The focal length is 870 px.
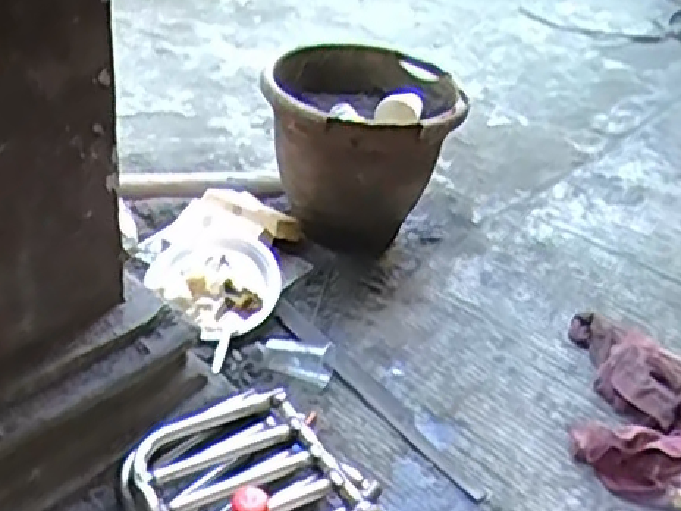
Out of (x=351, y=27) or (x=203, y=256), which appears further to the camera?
(x=351, y=27)

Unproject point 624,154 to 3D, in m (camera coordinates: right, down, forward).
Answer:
(0.662, -0.234, 2.038)

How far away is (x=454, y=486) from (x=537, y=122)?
1.142m

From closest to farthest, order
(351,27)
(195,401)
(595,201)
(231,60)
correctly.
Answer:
(195,401) → (595,201) → (231,60) → (351,27)

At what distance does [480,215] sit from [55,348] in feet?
3.221

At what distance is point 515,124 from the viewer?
2063 mm

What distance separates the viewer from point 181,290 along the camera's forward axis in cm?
140.1

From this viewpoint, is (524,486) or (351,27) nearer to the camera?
(524,486)

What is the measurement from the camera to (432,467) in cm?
119.4

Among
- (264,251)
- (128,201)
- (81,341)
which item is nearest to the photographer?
(81,341)

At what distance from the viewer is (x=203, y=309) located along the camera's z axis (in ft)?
4.548

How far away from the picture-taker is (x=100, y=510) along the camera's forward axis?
1.062 m

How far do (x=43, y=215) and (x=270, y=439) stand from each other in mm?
417

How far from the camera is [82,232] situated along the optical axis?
3.351 ft

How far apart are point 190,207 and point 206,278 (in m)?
0.183

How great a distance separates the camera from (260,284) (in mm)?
1409

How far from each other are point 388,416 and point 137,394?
0.369 metres

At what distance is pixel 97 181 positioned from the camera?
3.269ft

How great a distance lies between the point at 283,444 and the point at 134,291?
0.286 meters

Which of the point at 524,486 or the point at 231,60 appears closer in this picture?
the point at 524,486

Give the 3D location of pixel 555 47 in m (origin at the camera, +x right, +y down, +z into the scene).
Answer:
(0.647, -0.626, 2.628)

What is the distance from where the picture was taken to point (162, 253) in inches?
58.67

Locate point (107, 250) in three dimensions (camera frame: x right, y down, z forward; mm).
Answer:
(-289, -6, 1067)
